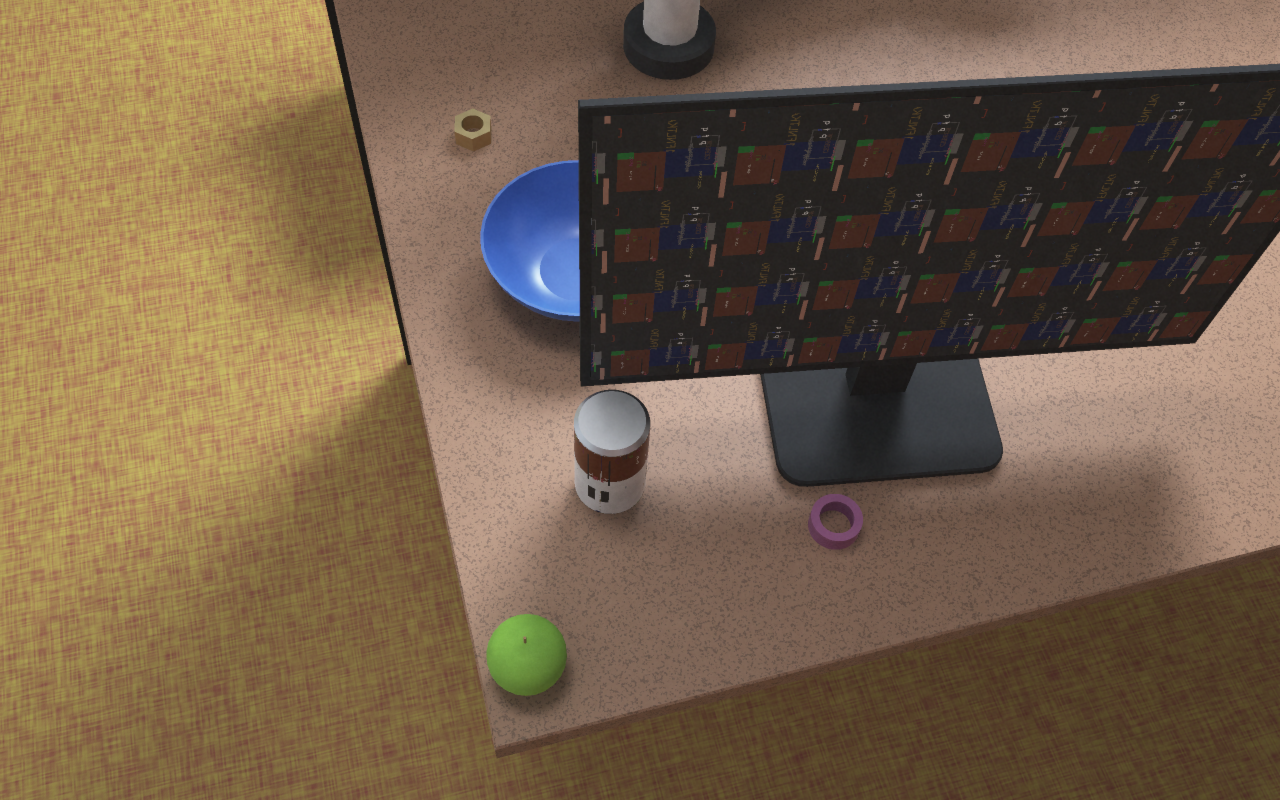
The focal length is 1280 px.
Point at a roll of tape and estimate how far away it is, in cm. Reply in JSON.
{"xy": [839, 506], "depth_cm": 118.5}
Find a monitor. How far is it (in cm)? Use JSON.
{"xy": [914, 243], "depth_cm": 102.1}
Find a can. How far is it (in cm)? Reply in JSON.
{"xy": [611, 450], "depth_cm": 108.0}
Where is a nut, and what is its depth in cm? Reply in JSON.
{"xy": [470, 122], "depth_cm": 140.7}
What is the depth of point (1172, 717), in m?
1.970
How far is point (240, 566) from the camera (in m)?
2.039
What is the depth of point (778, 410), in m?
1.235
